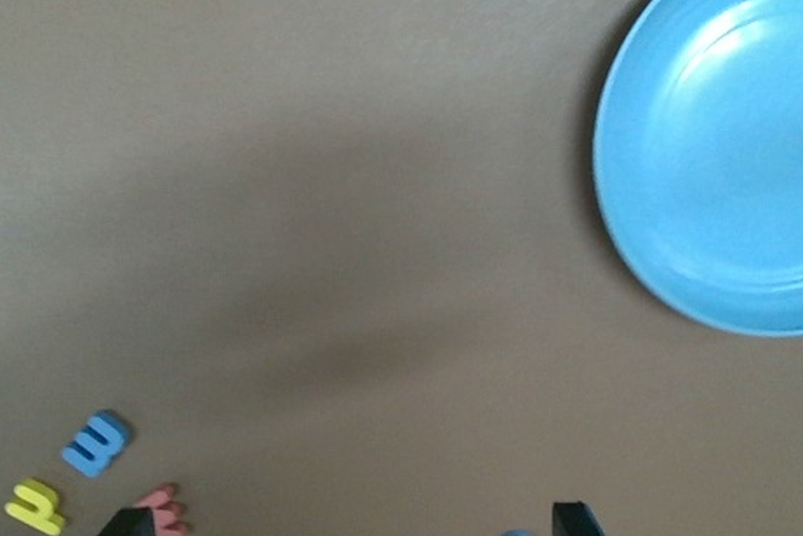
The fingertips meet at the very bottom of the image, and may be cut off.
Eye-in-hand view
<question>To center the blue plate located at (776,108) on the gripper's axis, what sideways and vertical motion is required (cm)?</question>
<answer>19.7 cm right, 11.8 cm up</answer>
<question>How far past the fingertips, in the pointing direction, is the blue plate (cm)?</question>
<answer>17.6 cm</answer>
